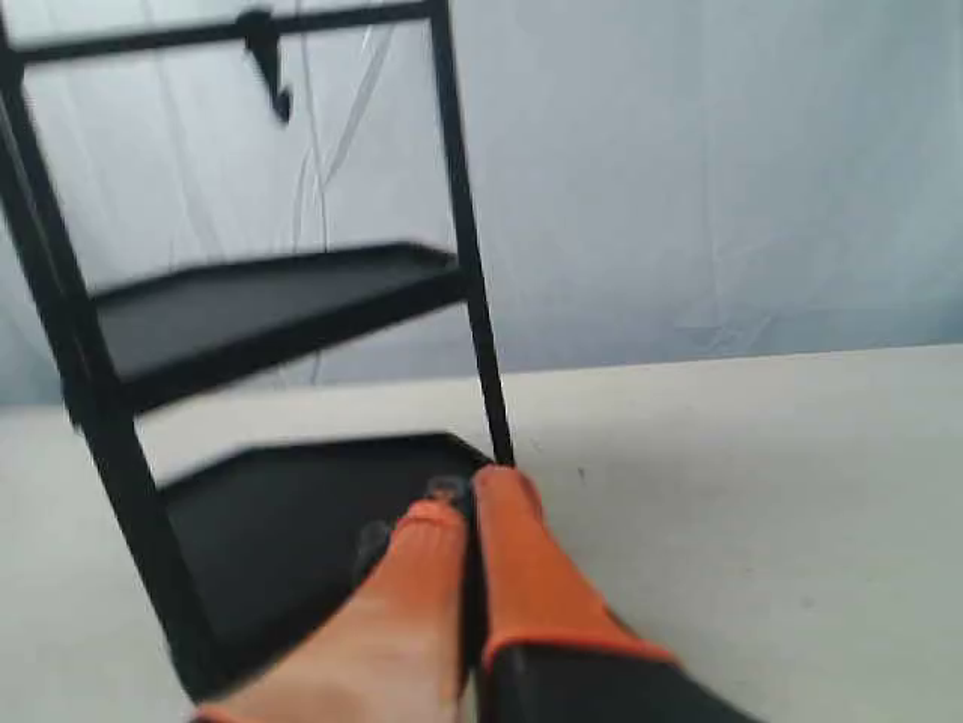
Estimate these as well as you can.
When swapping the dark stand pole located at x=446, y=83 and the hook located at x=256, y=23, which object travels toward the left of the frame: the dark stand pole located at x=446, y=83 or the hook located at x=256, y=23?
The dark stand pole.
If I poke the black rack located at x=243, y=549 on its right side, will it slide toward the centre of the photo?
No.
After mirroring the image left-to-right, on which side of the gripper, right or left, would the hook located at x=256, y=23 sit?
Right.
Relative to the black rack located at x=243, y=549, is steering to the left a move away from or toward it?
Toward.
